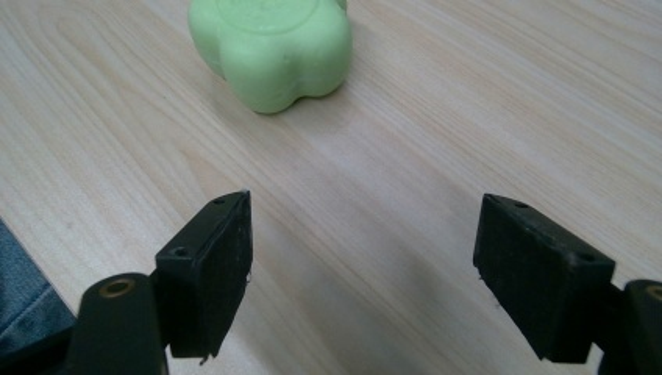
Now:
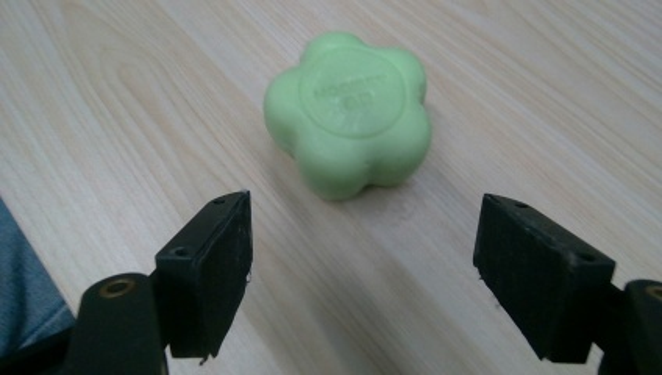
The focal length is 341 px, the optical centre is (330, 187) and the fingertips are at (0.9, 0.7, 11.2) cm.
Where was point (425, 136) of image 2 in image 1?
[341, 28]
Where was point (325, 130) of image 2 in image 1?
[242, 30]
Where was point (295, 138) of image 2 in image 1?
[218, 46]
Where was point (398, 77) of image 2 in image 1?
out of view
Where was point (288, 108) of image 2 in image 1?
[207, 17]
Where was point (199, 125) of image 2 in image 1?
[139, 66]
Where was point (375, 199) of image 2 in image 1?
[312, 112]
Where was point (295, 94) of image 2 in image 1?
[212, 3]
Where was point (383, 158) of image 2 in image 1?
[302, 52]
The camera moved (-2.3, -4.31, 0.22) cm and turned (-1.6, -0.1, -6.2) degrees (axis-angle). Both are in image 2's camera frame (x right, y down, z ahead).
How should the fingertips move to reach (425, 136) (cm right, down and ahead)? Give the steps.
In image 1: (341, 28)
Lens distortion: small
With the camera's turn undone = (341, 28) rotated by (1.6, 0.1, 6.2) degrees = (360, 18)
Shift in y = 18 - 136 = -118 px
Pixels from centre = 18 - 187 = -169 px
Depth = (focal length × move down - pixels from centre × move ahead) / shift = (341 × (-4.31) - (-169) × 0.22) / (-118) = (-1469.71 - (-37.18)) / (-118) = -1432.53 / (-118) = 12.1 cm
Right of the camera = (x - centre x) × depth / focal length = (425 - 330) × 12.1 / 341 = 3.4 cm
Down from the camera = (y - centre y) × depth / focal length = (136 - 187) × 12.1 / 341 = -1.8 cm
Offset = (right, down, depth) - fingertips = (3.4, -1.8, 12.1) - (0.9, 0.7, 11.2) = (2.5, -2.5, 0.9) cm
Would closing now pinch that exact spot? no
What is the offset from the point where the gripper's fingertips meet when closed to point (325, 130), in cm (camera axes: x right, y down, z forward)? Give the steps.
In image 1: (242, 30)
Lens distortion: small
With the camera's turn undone = (242, 30) rotated by (1.6, 0.1, 6.2) degrees = (260, 10)
Shift in y = 10 - 130 = -120 px
Pixels from centre = 10 - 187 = -177 px
Depth = (focal length × move down - pixels from centre × move ahead) / shift = (341 × (-4.31) - (-177) × 0.22) / (-120) = (-1469.71 - (-38.94)) / (-120) = -1430.77 / (-120) = 11.9 cm
Right of the camera = (x - centre x) × depth / focal length = (325 - 330) × 11.9 / 341 = -0.2 cm
Down from the camera = (y - centre y) × depth / focal length = (130 - 187) × 11.9 / 341 = -2.0 cm
Offset = (right, down, depth) - fingertips = (-0.2, -2.0, 11.9) - (0.9, 0.7, 11.2) = (-1.1, -2.7, 0.7) cm
Would closing now pinch that exact spot? no
